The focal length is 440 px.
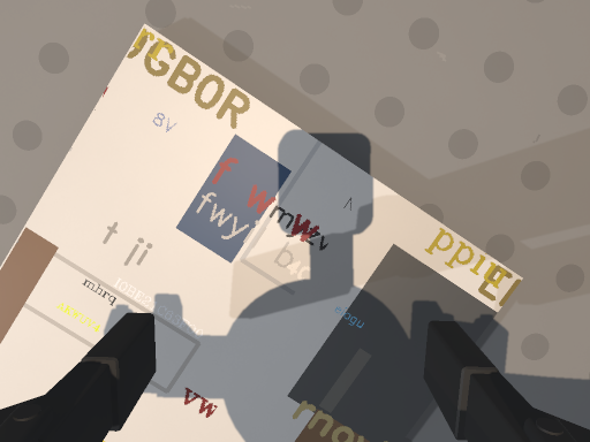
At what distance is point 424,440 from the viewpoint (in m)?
0.18

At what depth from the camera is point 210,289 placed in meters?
0.16

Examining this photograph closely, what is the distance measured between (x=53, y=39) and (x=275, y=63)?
0.266ft

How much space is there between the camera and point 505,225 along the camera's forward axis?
0.17 metres

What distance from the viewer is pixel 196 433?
0.545ft

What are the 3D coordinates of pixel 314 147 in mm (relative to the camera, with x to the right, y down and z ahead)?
(7, -25, 153)

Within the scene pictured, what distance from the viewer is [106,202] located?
0.15 m

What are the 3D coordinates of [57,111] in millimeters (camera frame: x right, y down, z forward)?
(-88, -41, 163)

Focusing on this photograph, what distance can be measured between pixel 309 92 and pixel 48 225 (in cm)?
10.5

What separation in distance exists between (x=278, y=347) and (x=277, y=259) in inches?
1.29

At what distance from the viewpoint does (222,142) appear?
0.15m

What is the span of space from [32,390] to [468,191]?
0.18 meters

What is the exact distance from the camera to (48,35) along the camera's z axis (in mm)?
159

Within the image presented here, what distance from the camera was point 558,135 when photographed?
164 millimetres

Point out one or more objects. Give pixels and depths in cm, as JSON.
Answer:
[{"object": "book", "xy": [234, 268], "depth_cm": 15.8}]
